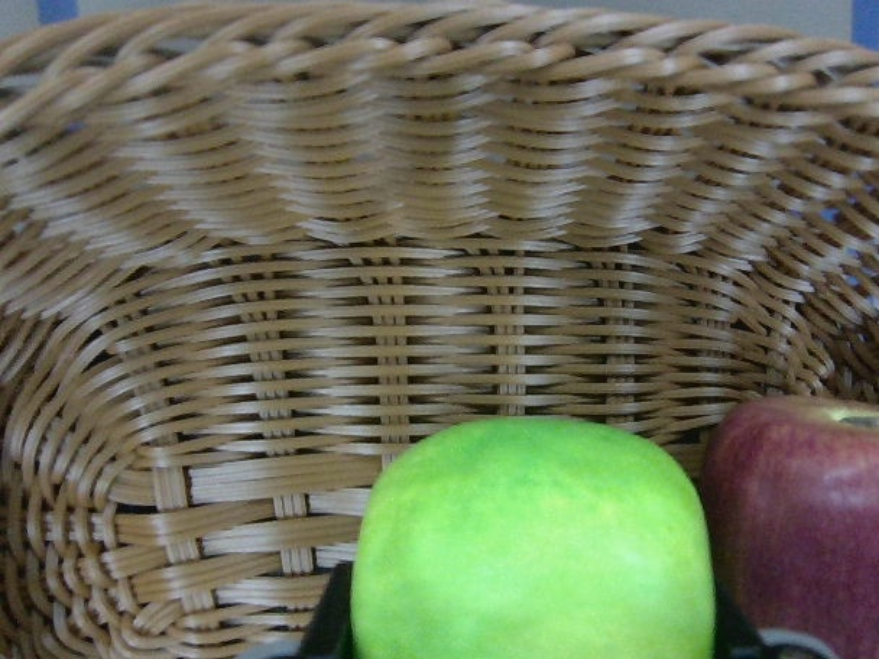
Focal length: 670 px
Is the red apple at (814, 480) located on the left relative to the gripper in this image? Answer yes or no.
no
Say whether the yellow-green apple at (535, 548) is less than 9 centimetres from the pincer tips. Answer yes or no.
yes
